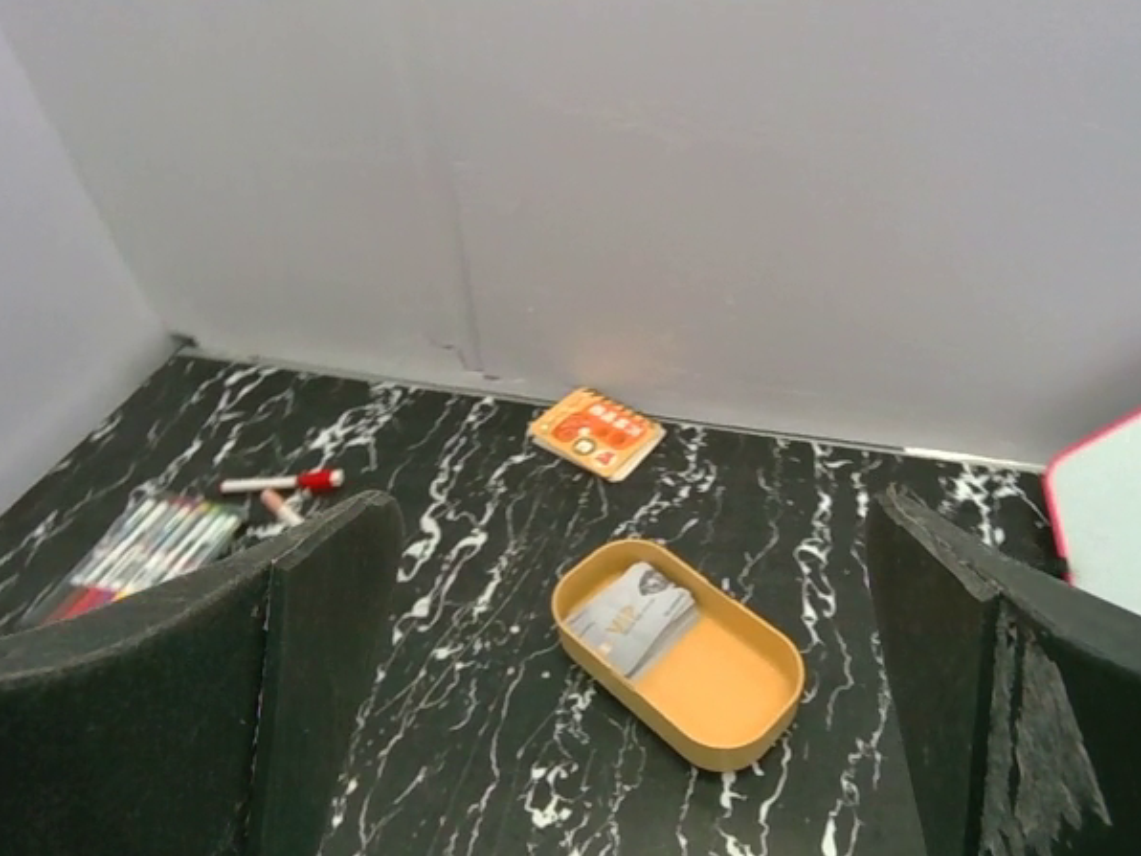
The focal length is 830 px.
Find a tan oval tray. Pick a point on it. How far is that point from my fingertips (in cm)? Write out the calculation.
Where the fingertips would meet: pixel (627, 511), depth ≈ 14.9 cm
Tan oval tray: pixel (713, 699), depth ≈ 58.7 cm
Ahead = object depth − fingertip depth = 58.7 − 14.9 = 43.8 cm
Right of the fingertips ≈ 3.7 cm
Down from the fingertips ≈ 18.6 cm
Straight-line distance = √(ahead² + right² + down²) = √(43.8² + 3.7² + 18.6²) = 47.7 cm
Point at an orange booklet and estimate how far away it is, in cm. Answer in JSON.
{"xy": [594, 431], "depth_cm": 79.6}
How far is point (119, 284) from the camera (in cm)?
88.3
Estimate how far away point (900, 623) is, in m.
0.126
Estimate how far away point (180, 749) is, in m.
0.081
